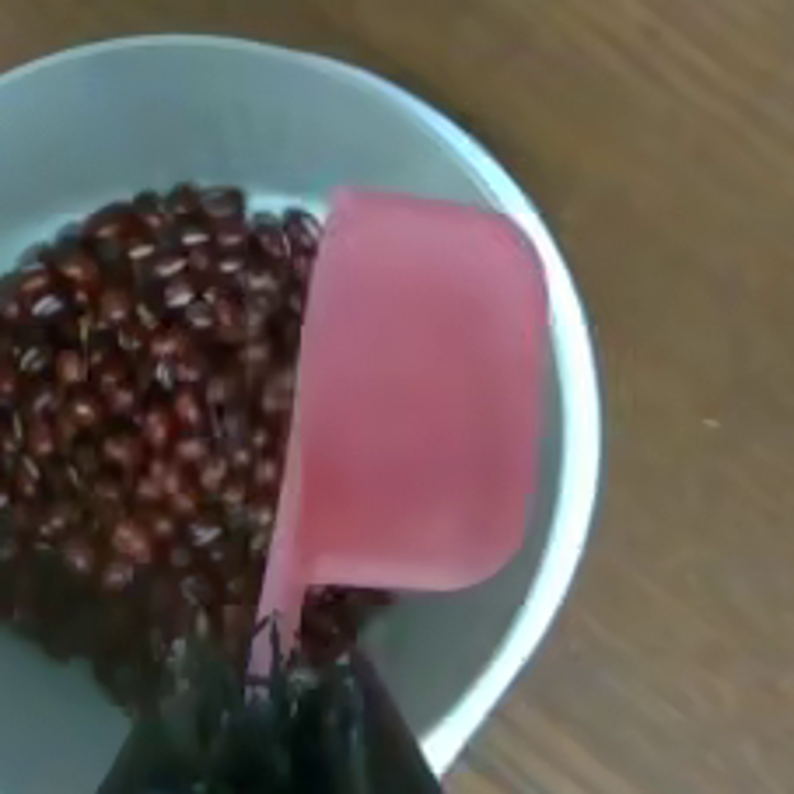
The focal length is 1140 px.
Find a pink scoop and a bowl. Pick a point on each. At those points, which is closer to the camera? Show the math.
Pink scoop: at (407, 491), depth ~ 11.2 cm
Bowl: at (155, 110), depth ~ 19.3 cm
Comparison: 11.2 < 19.3
Closer to the camera: pink scoop
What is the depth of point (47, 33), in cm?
27.4
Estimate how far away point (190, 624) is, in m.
0.196
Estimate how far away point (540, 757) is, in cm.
23.9
